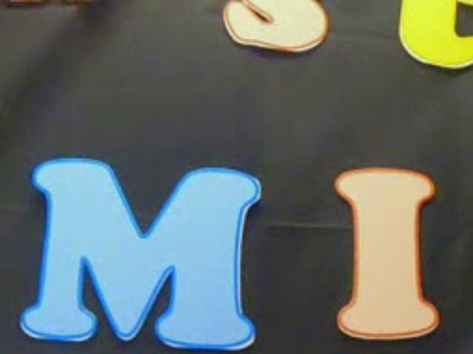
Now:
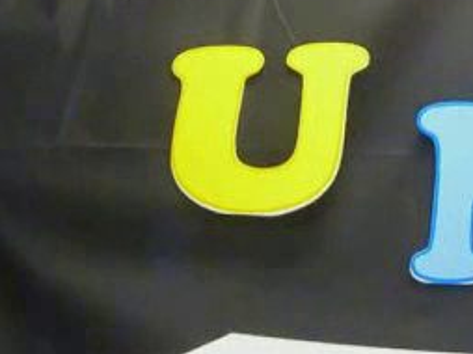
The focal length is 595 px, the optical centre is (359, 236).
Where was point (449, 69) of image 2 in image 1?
[73, 125]
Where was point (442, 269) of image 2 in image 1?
[51, 325]
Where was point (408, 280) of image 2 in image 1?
[21, 334]
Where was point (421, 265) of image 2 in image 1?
[32, 320]
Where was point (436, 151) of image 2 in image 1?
[49, 208]
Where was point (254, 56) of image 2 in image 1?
out of view
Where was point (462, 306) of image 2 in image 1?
out of view
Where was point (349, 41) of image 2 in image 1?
out of view
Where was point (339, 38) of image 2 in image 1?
out of view
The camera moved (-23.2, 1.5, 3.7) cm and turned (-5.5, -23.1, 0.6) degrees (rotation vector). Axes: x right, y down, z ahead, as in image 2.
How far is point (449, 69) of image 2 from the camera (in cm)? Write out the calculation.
In image 1: (73, 125)
Lens distortion: too large to triangulate
Depth ≈ 89.2 cm
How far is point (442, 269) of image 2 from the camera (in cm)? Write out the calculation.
In image 1: (51, 325)
Lens distortion: too large to triangulate
Depth ≈ 87.2 cm
